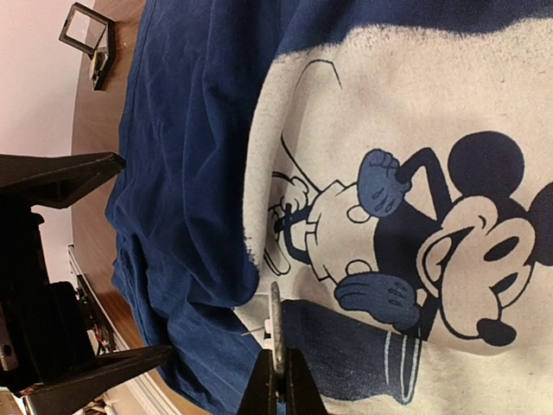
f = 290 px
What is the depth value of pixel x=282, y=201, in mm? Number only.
123
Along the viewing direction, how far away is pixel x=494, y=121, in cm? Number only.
7.9
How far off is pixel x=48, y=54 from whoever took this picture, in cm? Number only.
40.3
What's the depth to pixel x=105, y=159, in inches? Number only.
4.7
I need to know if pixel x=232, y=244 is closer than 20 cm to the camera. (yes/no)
yes
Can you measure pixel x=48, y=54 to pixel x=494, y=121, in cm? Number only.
68.5
